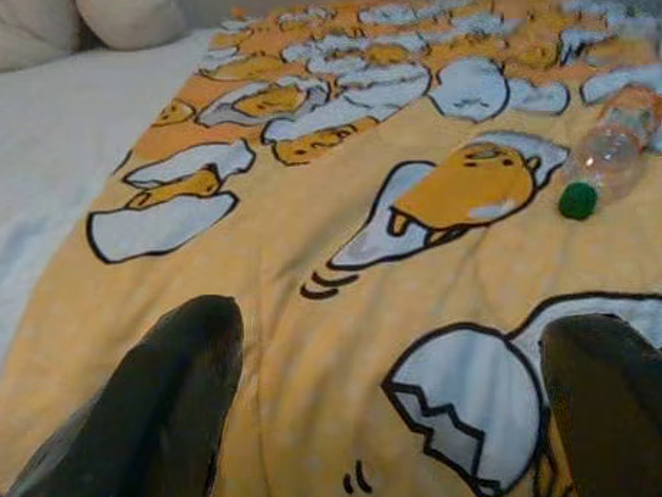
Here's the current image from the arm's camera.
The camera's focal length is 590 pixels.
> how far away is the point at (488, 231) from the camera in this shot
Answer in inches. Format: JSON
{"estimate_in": 18.1}
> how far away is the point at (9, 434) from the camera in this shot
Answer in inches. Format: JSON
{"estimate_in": 15.1}
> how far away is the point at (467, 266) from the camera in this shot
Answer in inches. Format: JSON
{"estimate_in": 17.0}
